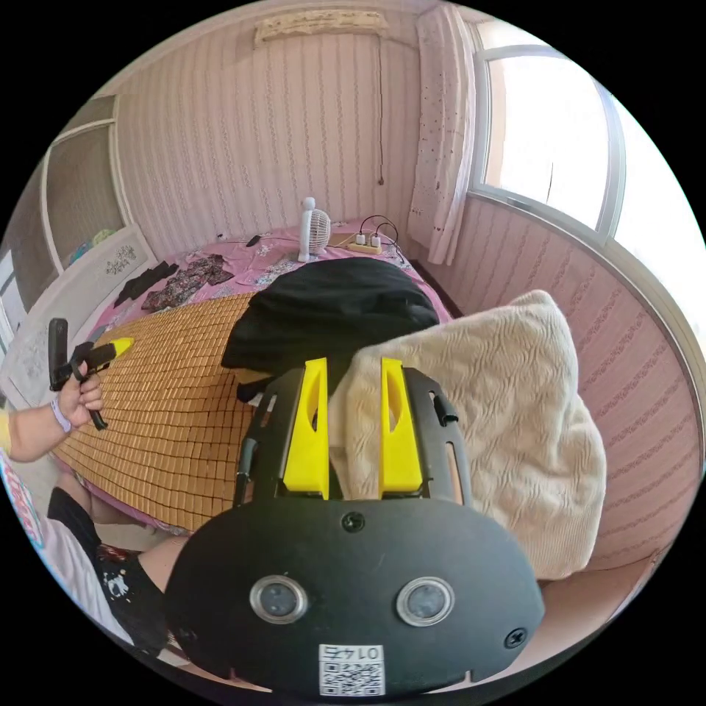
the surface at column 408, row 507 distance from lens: 5 centimetres
